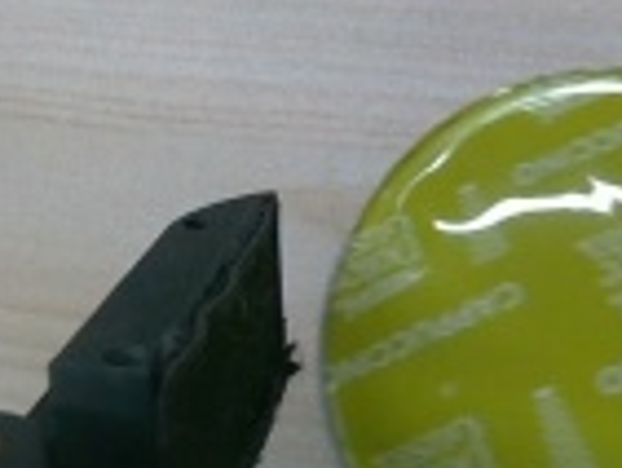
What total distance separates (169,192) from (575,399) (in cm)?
8.5

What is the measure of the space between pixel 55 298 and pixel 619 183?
0.10 meters

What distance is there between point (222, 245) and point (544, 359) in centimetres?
3.0

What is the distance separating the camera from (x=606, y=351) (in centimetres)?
7.2

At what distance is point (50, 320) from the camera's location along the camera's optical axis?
0.14m

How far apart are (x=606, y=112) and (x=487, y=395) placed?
0.03 m

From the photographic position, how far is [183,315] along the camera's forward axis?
76mm

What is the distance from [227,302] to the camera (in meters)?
0.08

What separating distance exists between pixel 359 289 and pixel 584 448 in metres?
0.02

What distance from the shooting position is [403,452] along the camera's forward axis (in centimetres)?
7.7

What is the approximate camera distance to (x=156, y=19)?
0.509 feet

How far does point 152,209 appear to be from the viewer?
145mm

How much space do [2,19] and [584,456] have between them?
12.7 cm

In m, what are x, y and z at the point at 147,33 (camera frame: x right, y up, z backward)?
(-0.025, 0.031, -0.155)

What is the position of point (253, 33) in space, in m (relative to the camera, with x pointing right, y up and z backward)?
(-0.008, 0.031, -0.149)

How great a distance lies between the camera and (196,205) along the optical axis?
0.14m

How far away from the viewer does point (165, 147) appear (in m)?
0.15

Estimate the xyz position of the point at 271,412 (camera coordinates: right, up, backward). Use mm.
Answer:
(-3, -16, -90)
